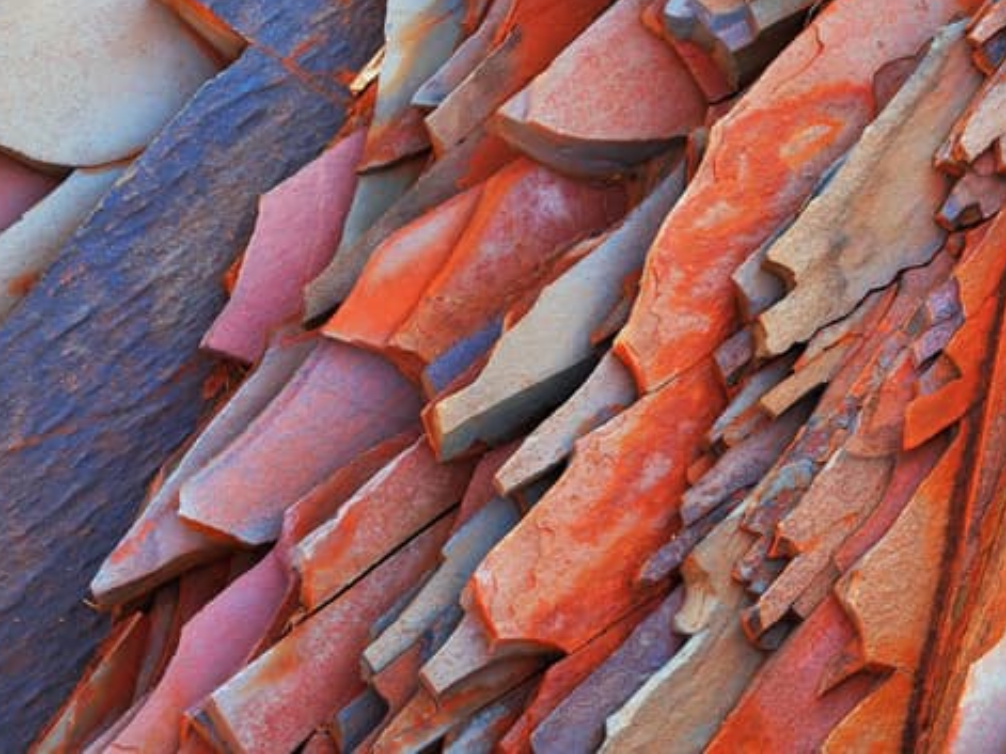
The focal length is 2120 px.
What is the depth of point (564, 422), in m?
3.611
